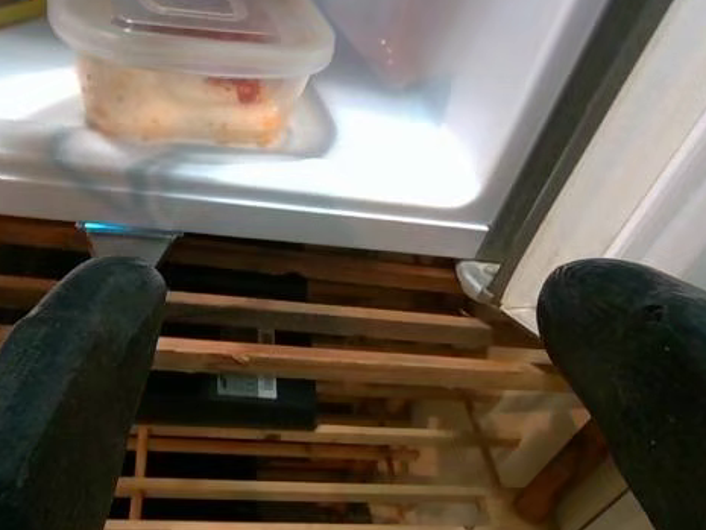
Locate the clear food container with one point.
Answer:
(192, 32)

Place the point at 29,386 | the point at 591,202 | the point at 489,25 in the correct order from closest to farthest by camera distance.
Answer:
the point at 29,386
the point at 591,202
the point at 489,25

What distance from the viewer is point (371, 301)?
13.96 inches

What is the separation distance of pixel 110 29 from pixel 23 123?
6.5cm

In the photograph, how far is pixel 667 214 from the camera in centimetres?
22.0

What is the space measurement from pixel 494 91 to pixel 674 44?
0.353ft

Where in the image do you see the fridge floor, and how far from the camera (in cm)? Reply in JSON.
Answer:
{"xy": [406, 170], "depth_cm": 33.8}

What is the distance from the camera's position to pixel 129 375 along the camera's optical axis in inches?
3.22

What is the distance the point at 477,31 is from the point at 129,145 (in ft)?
0.639

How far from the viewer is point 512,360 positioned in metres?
0.312

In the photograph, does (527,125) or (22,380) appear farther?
(527,125)

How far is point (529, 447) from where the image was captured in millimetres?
445

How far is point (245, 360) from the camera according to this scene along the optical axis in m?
0.268

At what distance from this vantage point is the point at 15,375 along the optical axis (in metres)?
0.061

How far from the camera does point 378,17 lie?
0.442m

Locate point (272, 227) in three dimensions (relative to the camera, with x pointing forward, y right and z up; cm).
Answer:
(30.9, -4.2, 1.9)

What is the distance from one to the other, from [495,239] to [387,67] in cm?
17.5

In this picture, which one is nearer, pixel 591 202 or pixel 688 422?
pixel 688 422

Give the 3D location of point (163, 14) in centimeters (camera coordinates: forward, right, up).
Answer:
(28.5, -9.3, 12.2)
